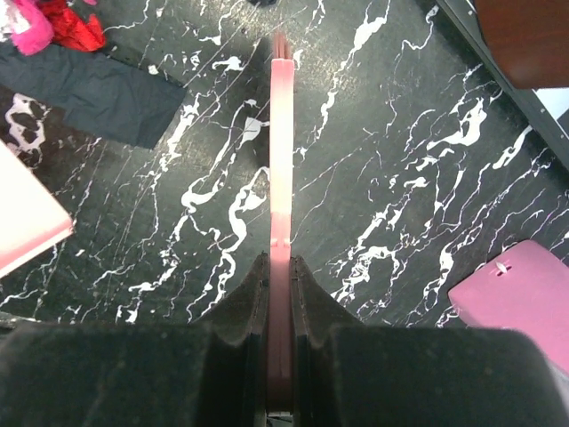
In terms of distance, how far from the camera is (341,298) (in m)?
0.37

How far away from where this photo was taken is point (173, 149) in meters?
0.27

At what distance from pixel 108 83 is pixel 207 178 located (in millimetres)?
96

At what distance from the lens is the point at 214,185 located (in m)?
0.29

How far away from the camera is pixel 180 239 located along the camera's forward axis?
30.6cm

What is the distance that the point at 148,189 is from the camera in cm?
28.0

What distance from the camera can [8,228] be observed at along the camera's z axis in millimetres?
216

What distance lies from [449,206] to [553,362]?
0.16 meters

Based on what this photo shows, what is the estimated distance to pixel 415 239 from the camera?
0.35 meters

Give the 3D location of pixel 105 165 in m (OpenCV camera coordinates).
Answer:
(-0.138, -0.039, 0.267)

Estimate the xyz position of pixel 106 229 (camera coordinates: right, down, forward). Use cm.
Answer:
(-15.0, 1.0, 29.0)

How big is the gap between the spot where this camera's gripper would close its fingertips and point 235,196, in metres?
0.16

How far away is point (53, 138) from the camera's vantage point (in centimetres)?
25.1

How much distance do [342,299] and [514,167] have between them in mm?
209

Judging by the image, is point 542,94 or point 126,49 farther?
point 542,94

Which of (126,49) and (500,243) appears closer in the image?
(126,49)

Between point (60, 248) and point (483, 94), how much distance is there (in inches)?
14.89

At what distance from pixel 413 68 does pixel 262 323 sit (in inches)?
10.19

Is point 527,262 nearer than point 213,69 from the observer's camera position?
No

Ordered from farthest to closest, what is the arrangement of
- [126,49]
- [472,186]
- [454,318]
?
[454,318]
[472,186]
[126,49]

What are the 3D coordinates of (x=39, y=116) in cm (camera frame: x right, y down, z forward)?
(-17.3, -7.1, 24.3)

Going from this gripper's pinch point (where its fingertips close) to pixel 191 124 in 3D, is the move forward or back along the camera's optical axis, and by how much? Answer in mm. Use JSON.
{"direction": "forward", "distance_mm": 114}

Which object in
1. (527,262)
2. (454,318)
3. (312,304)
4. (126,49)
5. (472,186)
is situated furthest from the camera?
(454,318)

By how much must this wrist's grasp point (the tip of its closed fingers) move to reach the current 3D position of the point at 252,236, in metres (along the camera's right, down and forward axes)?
(-0.027, -0.003, 0.166)

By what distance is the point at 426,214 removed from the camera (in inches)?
13.17

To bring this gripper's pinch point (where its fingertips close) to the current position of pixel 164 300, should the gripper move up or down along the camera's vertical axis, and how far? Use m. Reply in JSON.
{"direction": "down", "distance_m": 0.060}
